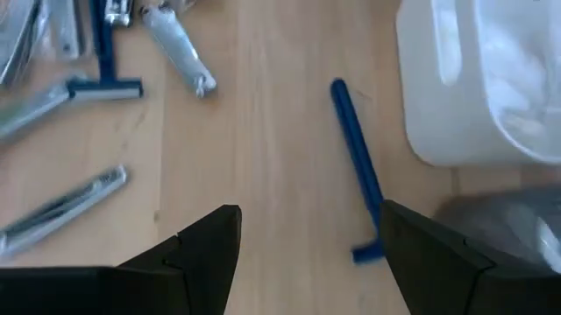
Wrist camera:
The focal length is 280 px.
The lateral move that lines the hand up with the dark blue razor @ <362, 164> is 3.9 cm right.
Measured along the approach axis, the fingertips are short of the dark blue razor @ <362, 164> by 6.9 cm.
